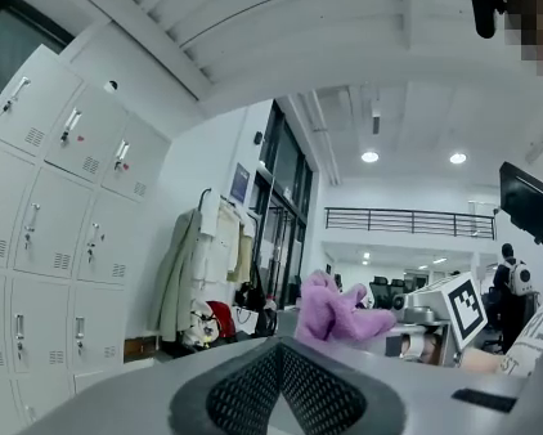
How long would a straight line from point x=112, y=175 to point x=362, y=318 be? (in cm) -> 117.2 cm
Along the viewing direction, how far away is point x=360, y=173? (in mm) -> 6175 mm
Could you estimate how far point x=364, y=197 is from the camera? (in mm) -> 6107 mm
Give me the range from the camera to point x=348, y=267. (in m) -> 6.597 m
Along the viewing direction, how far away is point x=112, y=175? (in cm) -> 84.3 cm
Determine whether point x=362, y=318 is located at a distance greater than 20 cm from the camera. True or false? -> False
